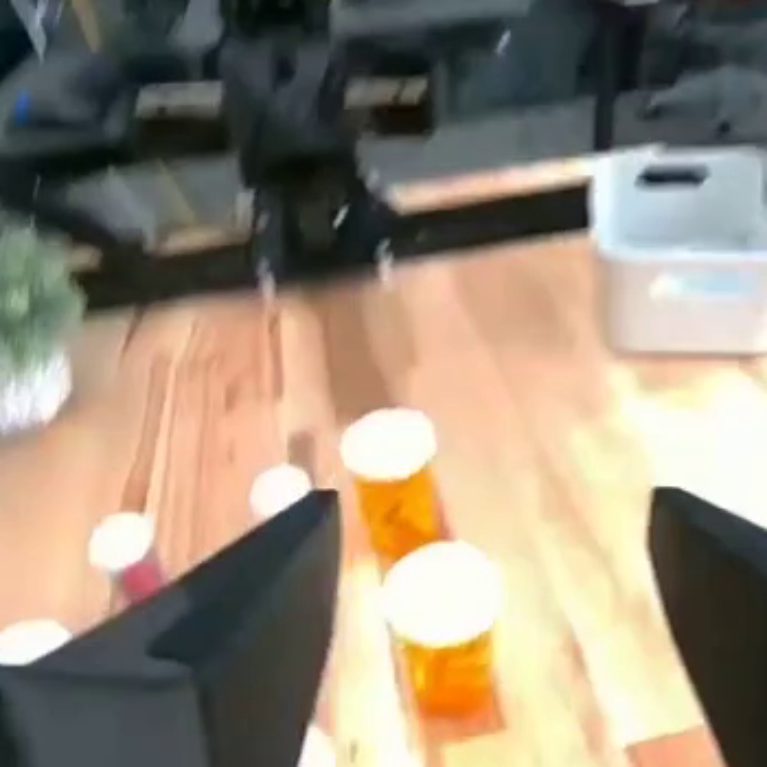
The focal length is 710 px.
Q1. Estimate the distance that separates the white bin located at (702,261) and the white cap located at (123,537).
A1. 0.371 meters.

Q2. Please check if the white cap located at (123,537)'s width goes beyond 0.014 meters.
A2. Yes.

Q3. Quick one: the white cap located at (123,537) or the white bin, which is farther out from the camera?
A3. The white bin.

